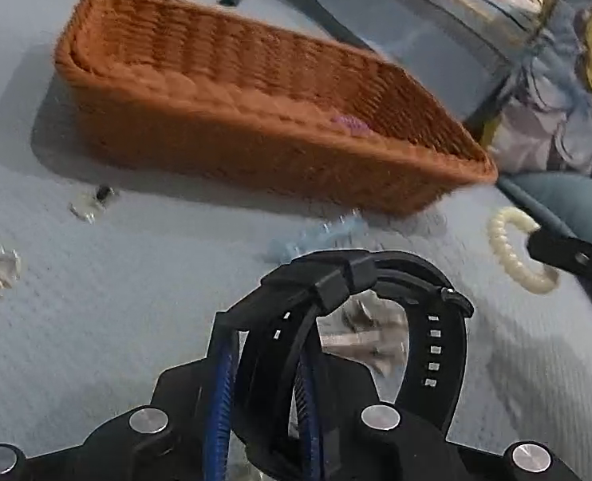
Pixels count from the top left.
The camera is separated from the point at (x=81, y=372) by 16 cm.
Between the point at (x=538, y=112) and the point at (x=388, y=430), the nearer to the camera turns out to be the point at (x=388, y=430).
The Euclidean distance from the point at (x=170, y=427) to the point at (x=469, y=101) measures 61 cm.
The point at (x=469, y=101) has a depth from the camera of 59 cm.
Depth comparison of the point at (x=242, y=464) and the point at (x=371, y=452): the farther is the point at (x=242, y=464).
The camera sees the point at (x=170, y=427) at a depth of 7 cm.
